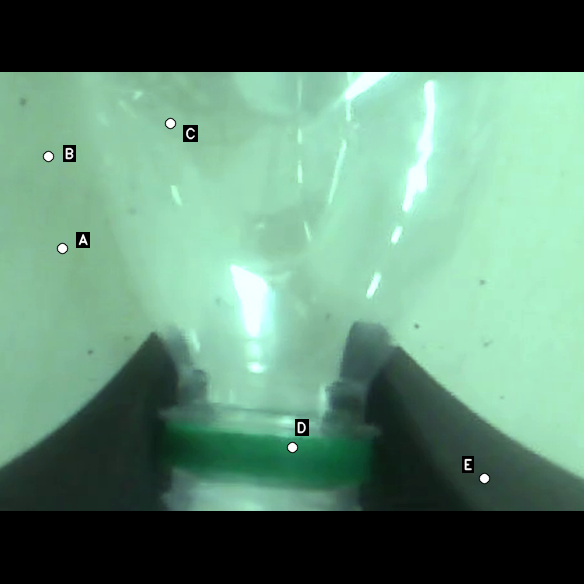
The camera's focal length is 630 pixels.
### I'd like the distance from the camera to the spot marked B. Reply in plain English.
12.6 cm from the camera.

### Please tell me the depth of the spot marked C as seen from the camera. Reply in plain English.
About 13.0 cm.

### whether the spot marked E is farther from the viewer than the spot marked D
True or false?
false

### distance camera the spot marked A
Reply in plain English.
Roughly 12.8 cm from the viewpoint.

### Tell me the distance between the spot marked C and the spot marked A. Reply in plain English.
About 3.4 cm.

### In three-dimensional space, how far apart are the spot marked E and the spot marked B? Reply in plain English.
Close to 9.9 cm.

